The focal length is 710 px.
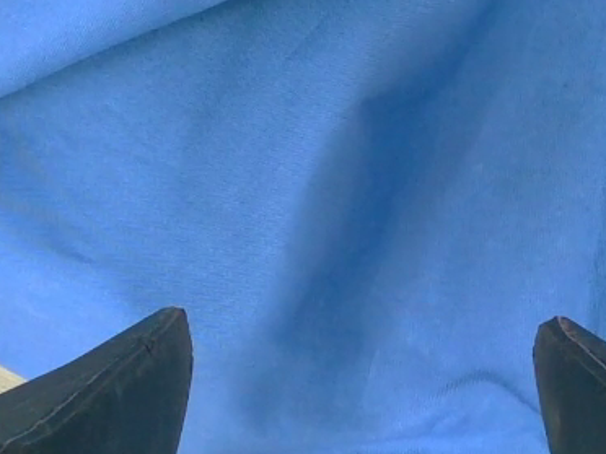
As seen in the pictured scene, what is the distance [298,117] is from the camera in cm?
22.6

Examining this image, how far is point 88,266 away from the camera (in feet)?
0.743

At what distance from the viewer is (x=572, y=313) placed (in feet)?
0.852

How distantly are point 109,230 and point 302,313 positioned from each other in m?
0.068

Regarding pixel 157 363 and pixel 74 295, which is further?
pixel 74 295

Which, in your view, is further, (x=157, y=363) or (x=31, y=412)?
(x=157, y=363)

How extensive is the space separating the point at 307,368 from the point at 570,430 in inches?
5.73

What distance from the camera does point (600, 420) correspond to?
0.103 meters

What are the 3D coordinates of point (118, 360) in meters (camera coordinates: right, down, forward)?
(-0.029, 0.021, 0.115)

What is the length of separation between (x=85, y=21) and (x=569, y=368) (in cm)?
16.6

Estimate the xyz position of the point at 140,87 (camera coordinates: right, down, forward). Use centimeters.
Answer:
(-5.0, -4.4, 22.8)

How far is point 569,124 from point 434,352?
0.333 feet

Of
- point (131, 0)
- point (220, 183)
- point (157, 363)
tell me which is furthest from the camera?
point (220, 183)

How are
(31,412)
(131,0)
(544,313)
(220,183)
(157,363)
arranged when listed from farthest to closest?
(544,313)
(220,183)
(131,0)
(157,363)
(31,412)

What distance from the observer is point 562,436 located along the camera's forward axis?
12.4 cm

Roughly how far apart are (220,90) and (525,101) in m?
0.112

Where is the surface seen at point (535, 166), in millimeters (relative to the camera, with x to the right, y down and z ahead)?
(87, -23, 257)

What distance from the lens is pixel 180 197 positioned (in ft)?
0.755

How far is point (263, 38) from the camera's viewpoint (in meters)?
0.224

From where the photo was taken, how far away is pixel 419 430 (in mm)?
280

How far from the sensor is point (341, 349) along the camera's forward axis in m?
0.270

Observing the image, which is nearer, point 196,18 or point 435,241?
point 196,18
